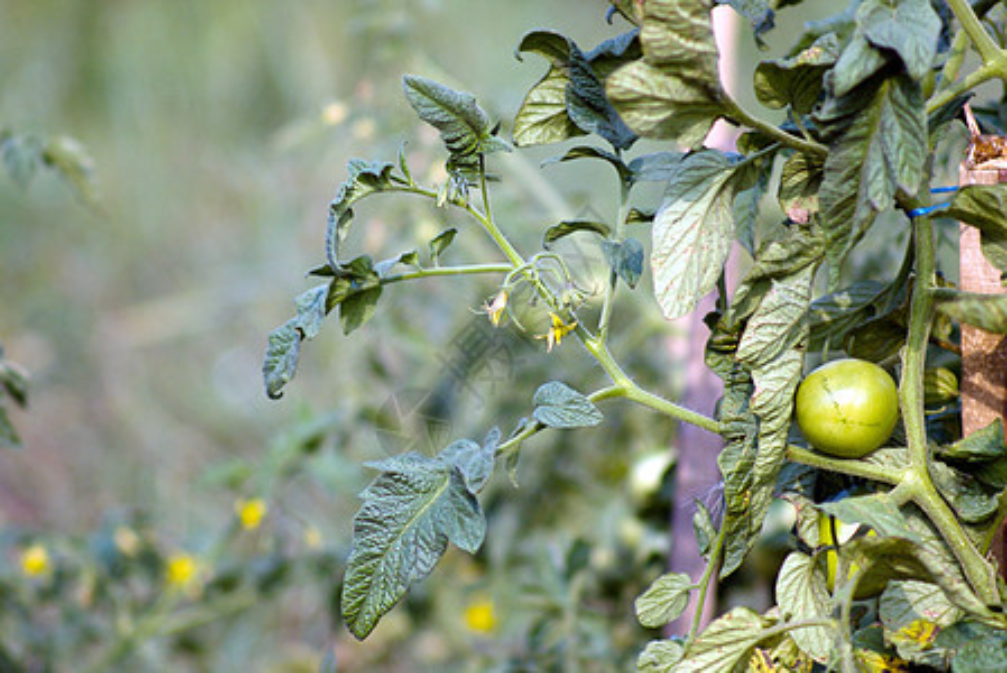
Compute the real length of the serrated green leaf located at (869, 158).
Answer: 0.096 m
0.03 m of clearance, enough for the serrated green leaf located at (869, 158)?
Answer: No
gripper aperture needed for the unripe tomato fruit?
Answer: 0.049 m
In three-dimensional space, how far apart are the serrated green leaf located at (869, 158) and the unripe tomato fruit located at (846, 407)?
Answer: 0.123 m
